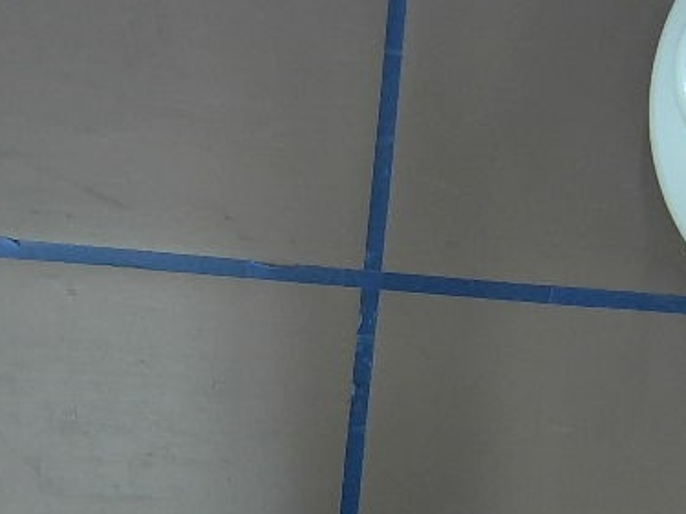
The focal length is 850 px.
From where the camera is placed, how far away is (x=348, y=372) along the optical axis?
45.7cm

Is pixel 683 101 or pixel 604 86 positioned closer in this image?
pixel 683 101

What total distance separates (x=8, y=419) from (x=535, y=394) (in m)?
0.284

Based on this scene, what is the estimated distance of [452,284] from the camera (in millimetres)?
459

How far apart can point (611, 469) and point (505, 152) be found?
7.20 inches

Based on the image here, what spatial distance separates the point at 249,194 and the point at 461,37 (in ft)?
0.460

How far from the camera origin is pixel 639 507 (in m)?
0.472

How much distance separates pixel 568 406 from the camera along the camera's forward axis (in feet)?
1.531

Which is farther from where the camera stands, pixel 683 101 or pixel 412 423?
pixel 412 423

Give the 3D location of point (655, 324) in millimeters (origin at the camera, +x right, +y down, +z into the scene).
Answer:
(170, 37, 468)

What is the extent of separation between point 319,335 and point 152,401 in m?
0.096

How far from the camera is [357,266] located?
1.490 feet

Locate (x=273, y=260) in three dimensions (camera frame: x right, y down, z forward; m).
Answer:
(-0.037, 0.002, 0.451)

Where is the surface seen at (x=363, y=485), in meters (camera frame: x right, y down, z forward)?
(0.011, 0.124, 0.460)

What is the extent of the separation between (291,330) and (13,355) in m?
0.148

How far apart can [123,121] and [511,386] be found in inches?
9.91

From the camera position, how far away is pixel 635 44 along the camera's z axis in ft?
1.510

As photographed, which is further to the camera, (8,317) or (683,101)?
(8,317)

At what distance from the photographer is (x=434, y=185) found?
0.455 m

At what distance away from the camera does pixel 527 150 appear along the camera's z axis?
1.504 feet

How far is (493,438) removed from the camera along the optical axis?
46.4 cm
